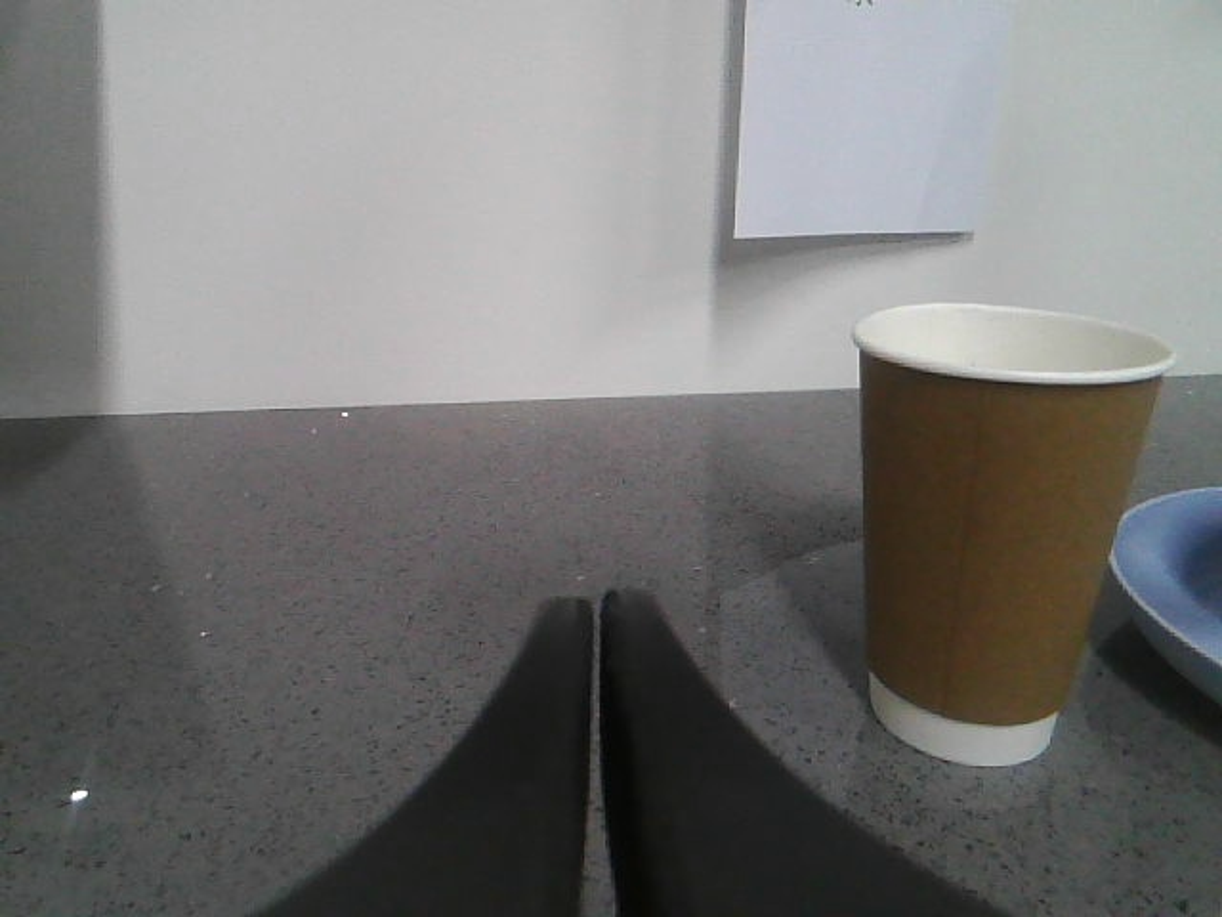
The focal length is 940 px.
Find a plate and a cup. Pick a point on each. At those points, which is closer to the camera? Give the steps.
Plate: at (1169, 539), depth ≈ 40.4 cm
Cup: at (1003, 415), depth ≈ 24.9 cm
Depths: 24.9 < 40.4
Answer: cup
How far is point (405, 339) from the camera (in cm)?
67.2
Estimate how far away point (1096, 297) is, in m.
0.71
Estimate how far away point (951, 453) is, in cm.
26.0
